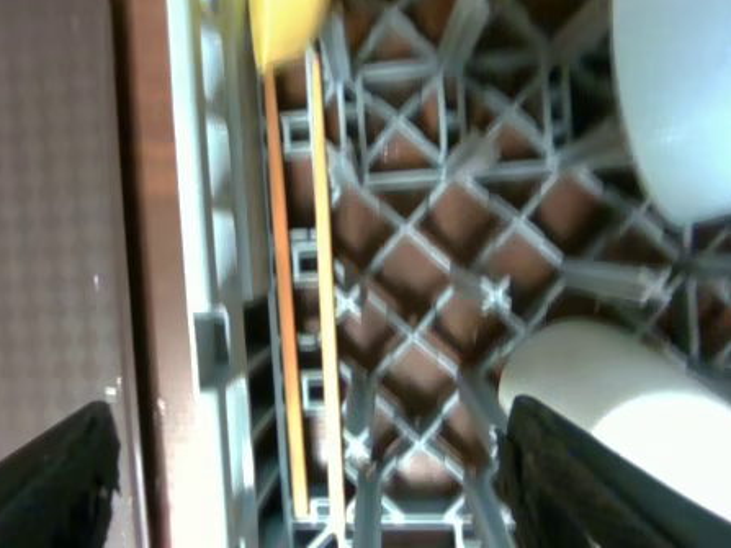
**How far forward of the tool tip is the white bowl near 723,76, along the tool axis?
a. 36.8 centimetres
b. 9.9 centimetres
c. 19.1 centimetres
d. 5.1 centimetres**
b

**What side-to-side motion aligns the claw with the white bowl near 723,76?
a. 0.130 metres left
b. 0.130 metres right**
b

